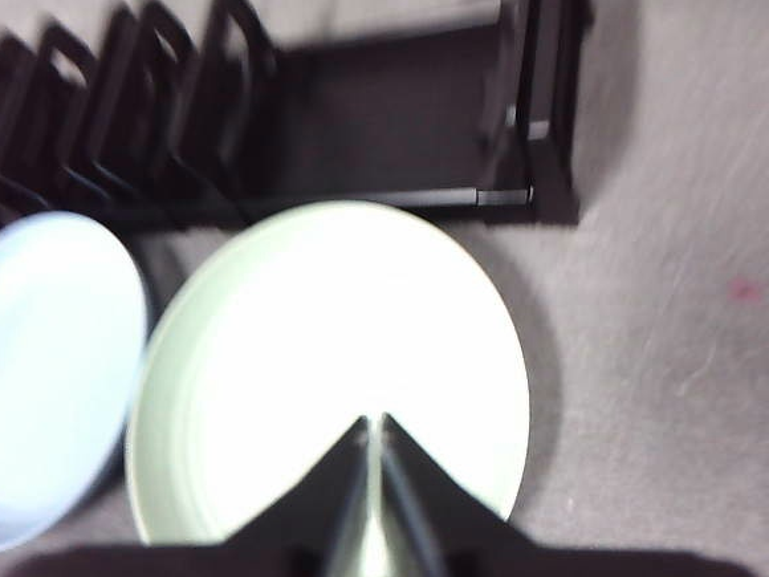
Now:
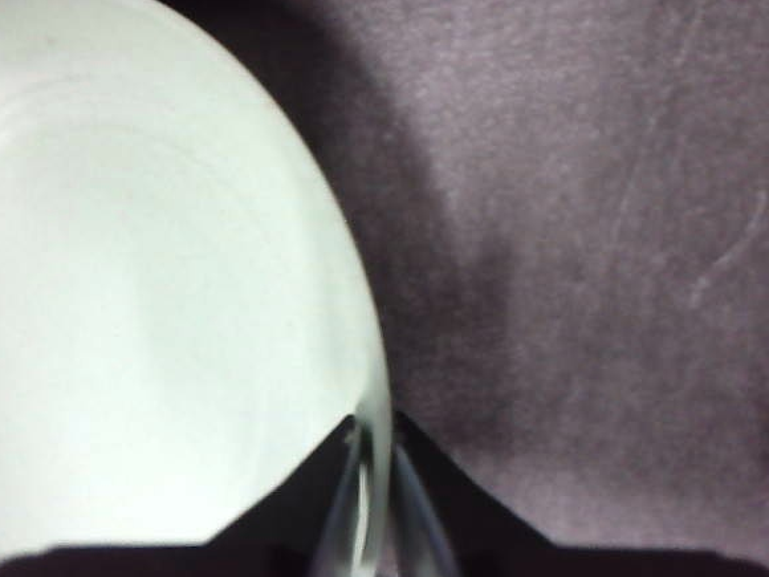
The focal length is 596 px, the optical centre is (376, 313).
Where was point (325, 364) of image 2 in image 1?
[480, 410]
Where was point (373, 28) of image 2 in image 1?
[524, 250]
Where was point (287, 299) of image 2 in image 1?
[462, 374]
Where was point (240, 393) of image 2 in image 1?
[426, 424]
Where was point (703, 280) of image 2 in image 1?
[686, 383]
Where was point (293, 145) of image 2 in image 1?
[476, 297]
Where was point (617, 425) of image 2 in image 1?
[642, 454]
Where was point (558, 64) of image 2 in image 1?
[617, 278]
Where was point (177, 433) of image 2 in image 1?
hidden
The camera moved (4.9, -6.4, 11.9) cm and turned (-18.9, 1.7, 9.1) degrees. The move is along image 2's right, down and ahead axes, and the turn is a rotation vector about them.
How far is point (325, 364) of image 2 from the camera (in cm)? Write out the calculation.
Same point in image 1: (480, 410)
Lens distortion: small
With the camera's turn undone = (480, 410) rotated by (18.9, -1.7, -9.1) degrees = (461, 196)
Parallax in y = 196 - 364 = -168 px
Pixels from centre = 196 - 313 = -117 px
Depth = (focal length * move down - pixels from centre * move ahead) / parallax = (596 * (-6.4) - (-117) * 11.9) / (-168) = (-3814.4 - (-1392.3)) / (-168) = -2422.1 / (-168) = 14.4 cm
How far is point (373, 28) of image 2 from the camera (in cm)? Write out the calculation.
Same point in image 1: (524, 250)
Lens distortion: small
With the camera's turn undone = (524, 250) rotated by (18.9, -1.7, -9.1) degrees = (490, 13)
Parallax in x = 490 - 373 = 117 px
Pixels from centre = 490 - 376 = 114 px
Depth = (focal length * move right - pixels from centre * move ahead) / parallax = (596 * 4.9 - 114 * 11.9) / 117 = (2920.4 - 1356.6) / 117 = 1563.8 / 117 = 13.4 cm
